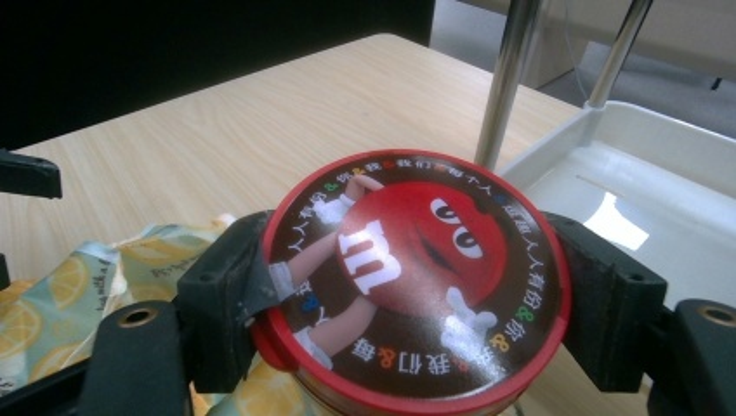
- distance camera the surface at <190, 292>
- About 65 millimeters.
- Seen from the camera, which is farther off, the tin near <415, 286> or the surface at <540, 104>?
- That would be the surface at <540, 104>.
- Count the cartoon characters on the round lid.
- One
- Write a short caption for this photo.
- Gripper holding a round candy container
- Tell me by how much the surface at <249, 137> is farther from the camera than the surface at <181, 269>.
- 170 millimeters farther.
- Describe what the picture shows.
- A dark gripper holds a round, red-rimmed container with a cartoon character on its lid above a light wooden table, with a lemon-patterned package to the left and a white tray with metal posts to the right.
